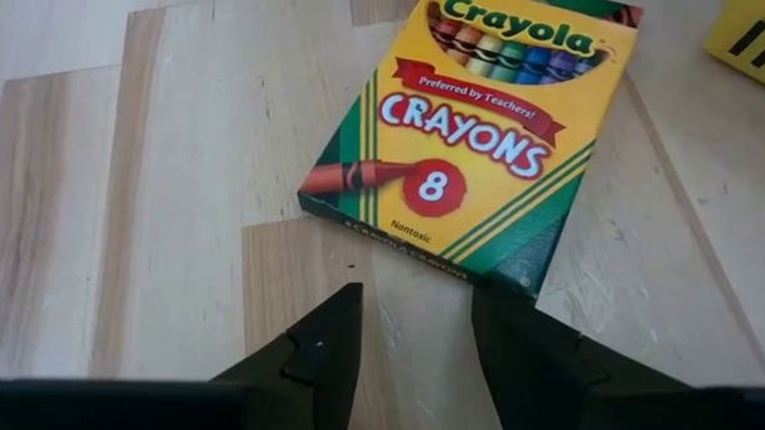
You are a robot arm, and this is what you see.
Q1. What is the two-direction offset between the gripper axis and the yellow bin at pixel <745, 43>?
(1) 10.3cm to the right and 6.5cm up
(2) 10.3cm to the left and 6.5cm up
(3) 10.3cm to the right and 6.5cm down
(4) 10.3cm to the left and 6.5cm down
A1. 1

Q2. How far to the side of the end effector does the crayon box at pixel <448, 170> lie? I need it in centimetres.
A2. 0.9cm to the right.

Q3. How far ahead of the fingertips is the yellow bin, measured along the gripper's pointing direction?
(1) 7.5cm
(2) 21.9cm
(3) 4.3cm
(4) 12.8cm
A3. 3

Q4. vertical distance from gripper axis to the crayon box at pixel <448, 170> (end-effector frame)?
(1) 3.0cm down
(2) 3.0cm up
A4. 2

Q5. How much more must the gripper move forward for its fingers to be level with the crayon box at pixel <448, 170>?
(1) 0.9cm
(2) 2.0cm
(3) 0.2cm
(4) 0.4cm
A5. 2

